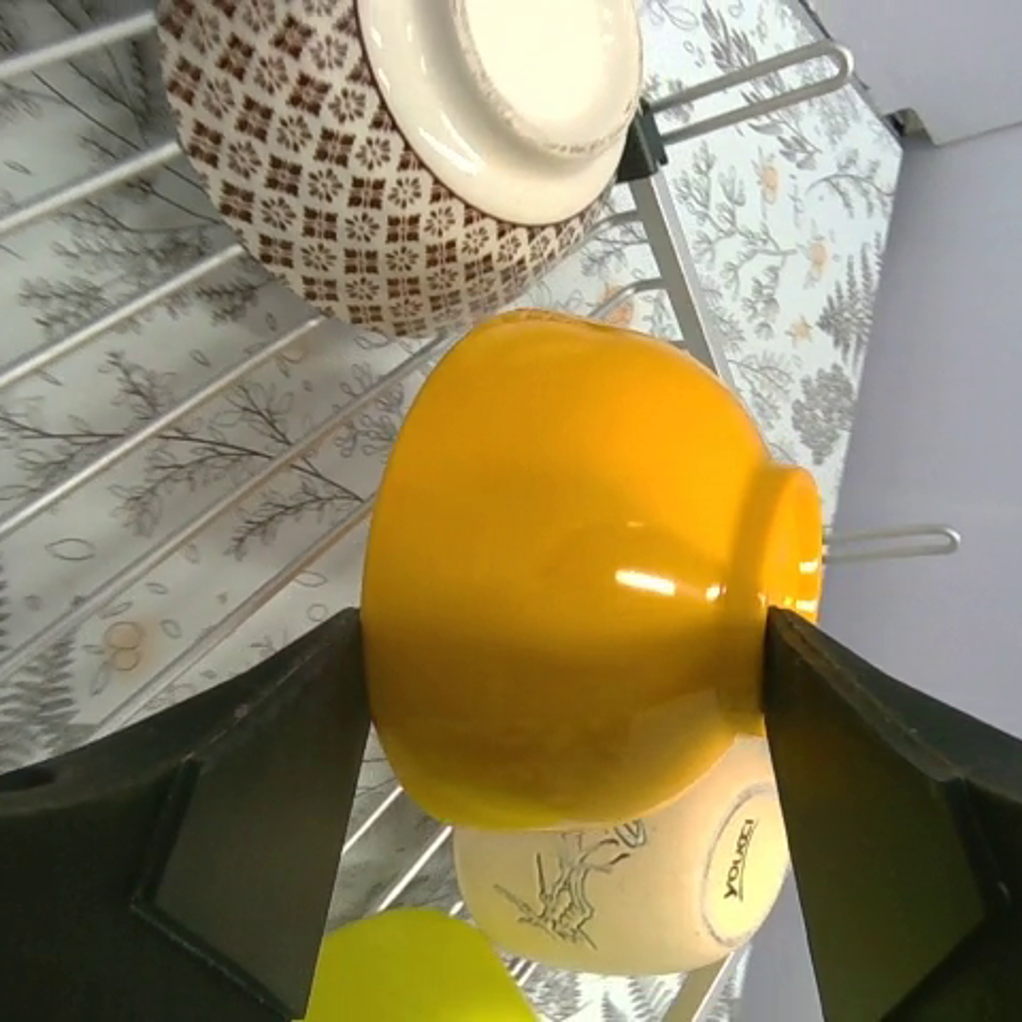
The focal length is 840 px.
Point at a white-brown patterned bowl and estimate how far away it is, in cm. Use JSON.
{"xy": [426, 150], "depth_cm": 16.6}
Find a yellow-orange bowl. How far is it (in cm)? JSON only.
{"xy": [565, 565], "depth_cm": 13.1}
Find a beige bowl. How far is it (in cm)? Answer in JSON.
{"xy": [680, 895], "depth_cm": 22.8}
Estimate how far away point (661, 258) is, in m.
0.267
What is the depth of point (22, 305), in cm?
19.7
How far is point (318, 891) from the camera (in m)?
0.116
